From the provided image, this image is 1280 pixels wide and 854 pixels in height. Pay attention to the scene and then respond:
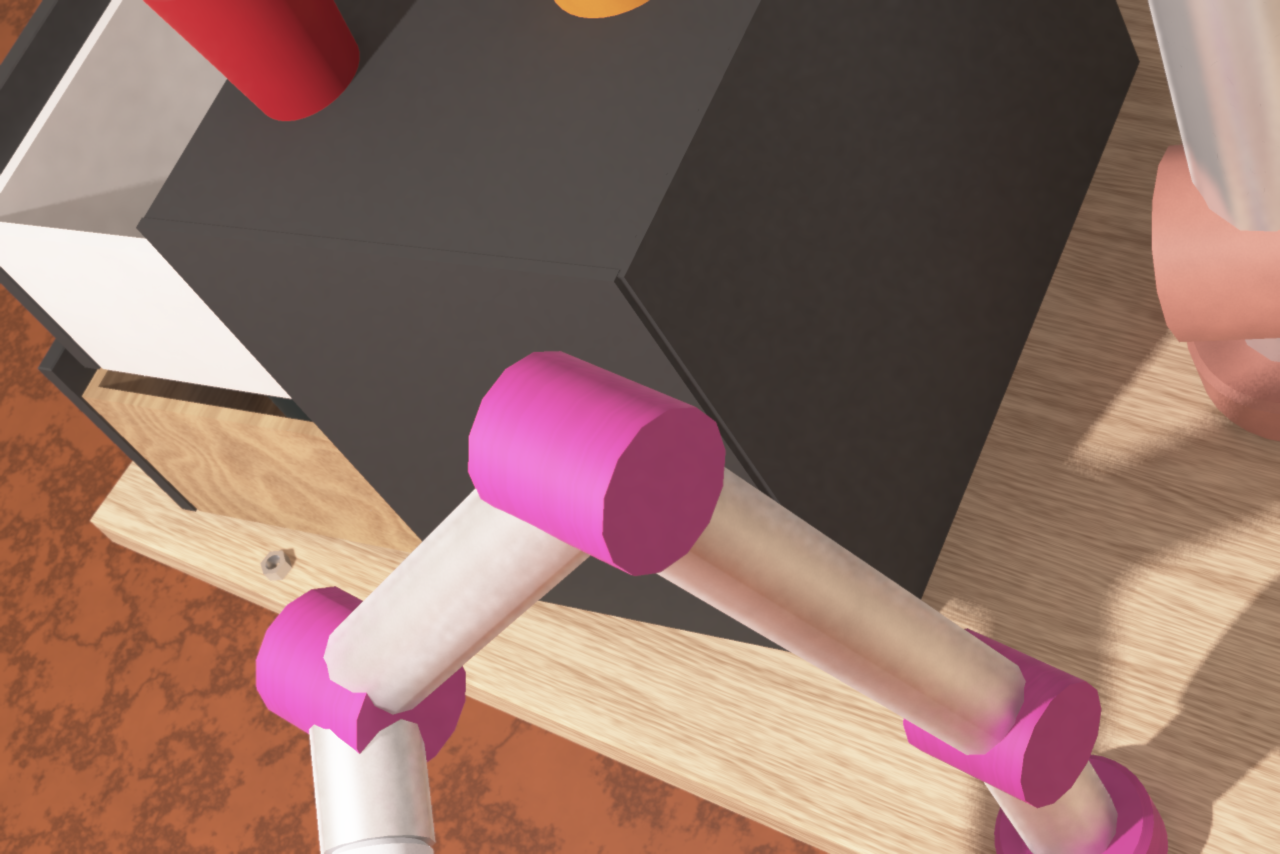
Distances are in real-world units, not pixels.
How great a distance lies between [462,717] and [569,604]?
1061 mm

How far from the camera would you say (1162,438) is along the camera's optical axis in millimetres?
1296

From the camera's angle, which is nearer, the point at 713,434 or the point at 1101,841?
the point at 713,434

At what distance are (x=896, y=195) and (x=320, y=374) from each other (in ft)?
1.001

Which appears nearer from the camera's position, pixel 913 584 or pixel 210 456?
pixel 913 584

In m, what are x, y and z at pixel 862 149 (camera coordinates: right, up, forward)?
(0.108, 0.134, 1.189)

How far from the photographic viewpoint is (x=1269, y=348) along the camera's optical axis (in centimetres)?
124.3

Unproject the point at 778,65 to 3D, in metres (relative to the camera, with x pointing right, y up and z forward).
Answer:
(0.063, 0.164, 1.115)

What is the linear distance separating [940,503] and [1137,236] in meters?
0.203

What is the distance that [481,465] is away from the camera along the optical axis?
81.8 cm

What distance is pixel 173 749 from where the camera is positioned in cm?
256.6

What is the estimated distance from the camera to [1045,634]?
4.129ft

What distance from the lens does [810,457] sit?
118.4 centimetres

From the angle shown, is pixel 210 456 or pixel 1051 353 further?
pixel 210 456

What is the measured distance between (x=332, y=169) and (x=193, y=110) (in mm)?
308

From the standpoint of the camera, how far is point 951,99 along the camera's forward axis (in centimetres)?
125.9

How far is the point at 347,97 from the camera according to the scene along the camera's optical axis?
46.41 inches

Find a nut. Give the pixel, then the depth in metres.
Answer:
(271,563), 1.510 metres
